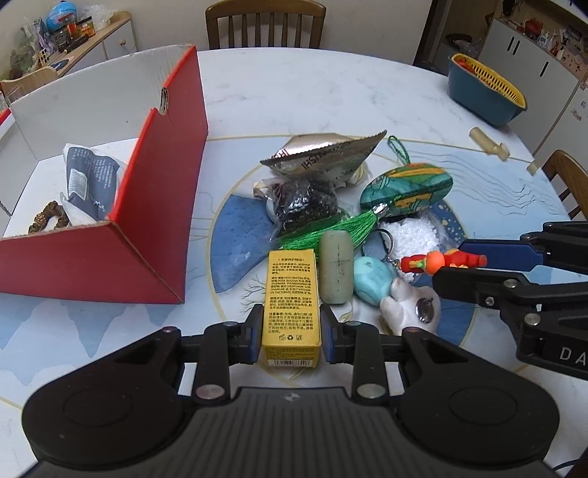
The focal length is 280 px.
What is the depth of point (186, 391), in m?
0.16
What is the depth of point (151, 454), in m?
0.04
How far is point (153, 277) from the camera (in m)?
0.14
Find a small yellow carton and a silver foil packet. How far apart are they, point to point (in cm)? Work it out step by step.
Small yellow carton: at (290, 339), depth ≈ 13.8 cm
Silver foil packet: at (329, 156), depth ≈ 19.9 cm
Gap across the image ≈ 12.0 cm
Depth gap = 19.9 - 13.8 = 6.1 cm
Total distance = √(gap across the image² + depth gap²) = √(12.0² + 6.1²) = 13.5 cm
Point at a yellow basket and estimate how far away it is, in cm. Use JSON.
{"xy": [487, 75], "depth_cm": 39.2}
